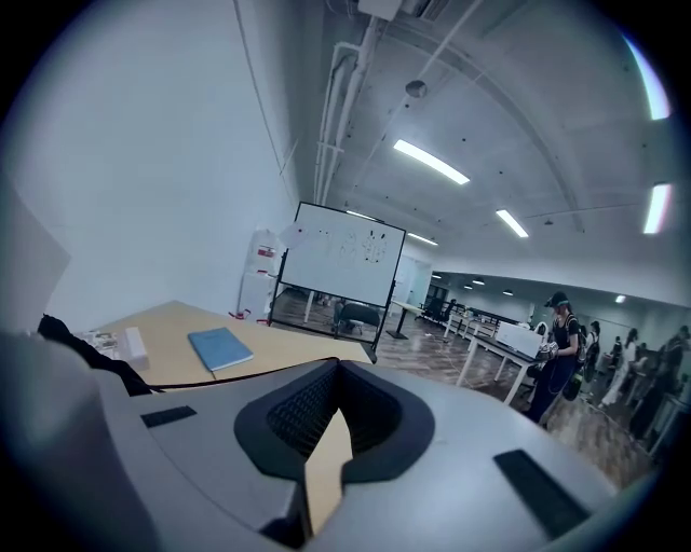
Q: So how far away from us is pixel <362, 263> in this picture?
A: Relative to the camera, pixel <362, 263> sits at a depth of 165.6 centimetres.
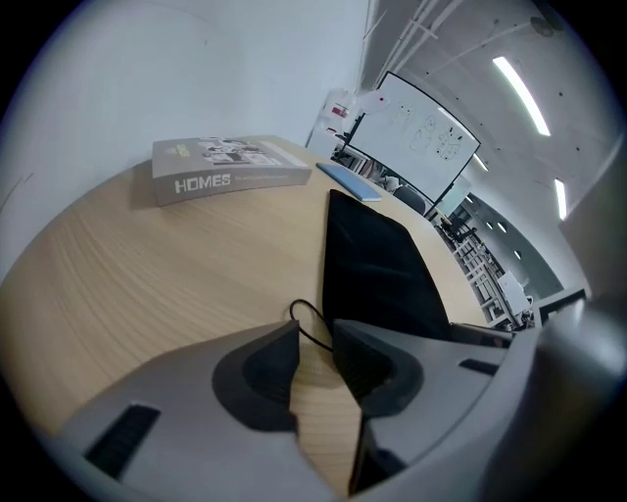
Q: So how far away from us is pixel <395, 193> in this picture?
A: Relative to the camera, pixel <395, 193> sits at a depth of 145.5 centimetres.
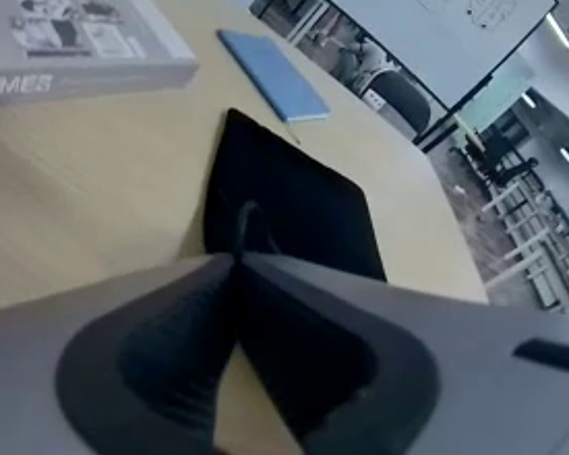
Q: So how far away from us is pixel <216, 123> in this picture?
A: Relative to the camera, pixel <216, 123> sits at a depth of 34.1 centimetres.
